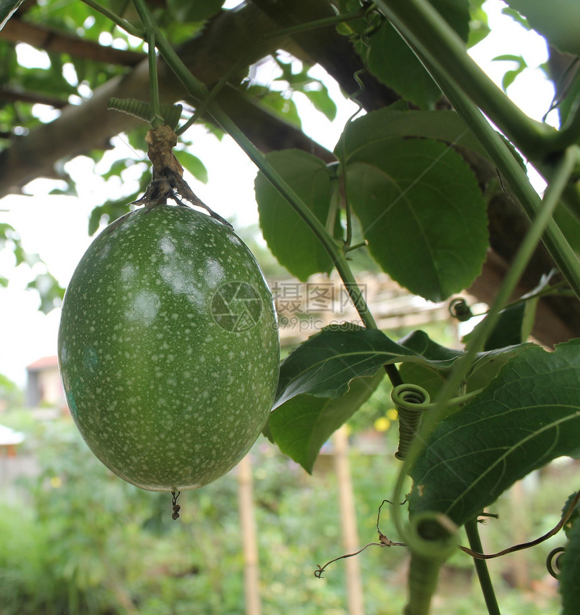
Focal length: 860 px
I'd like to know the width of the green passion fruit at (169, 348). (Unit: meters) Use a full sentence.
The green passion fruit at (169, 348) measures 0.064 m across.

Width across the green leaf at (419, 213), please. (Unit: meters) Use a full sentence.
Width-wise, the green leaf at (419, 213) comes in at 0.047 m.

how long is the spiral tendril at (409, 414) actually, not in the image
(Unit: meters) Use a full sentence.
In the real world, the longest dimension of the spiral tendril at (409, 414) is about 0.021 m.

